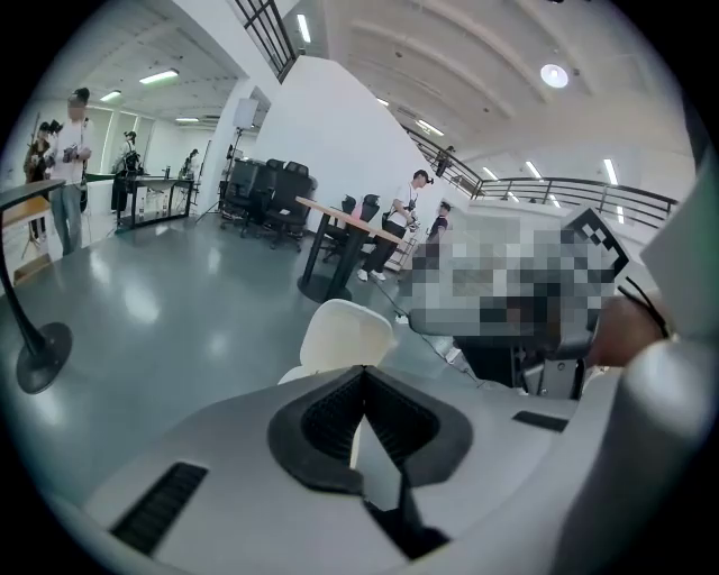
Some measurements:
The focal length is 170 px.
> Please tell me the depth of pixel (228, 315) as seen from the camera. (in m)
0.883 meters
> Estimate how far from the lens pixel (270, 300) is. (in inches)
46.1 inches
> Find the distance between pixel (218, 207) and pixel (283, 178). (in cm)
129.1 centimeters
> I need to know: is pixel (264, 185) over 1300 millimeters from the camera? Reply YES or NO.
YES
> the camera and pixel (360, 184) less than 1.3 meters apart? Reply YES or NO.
NO
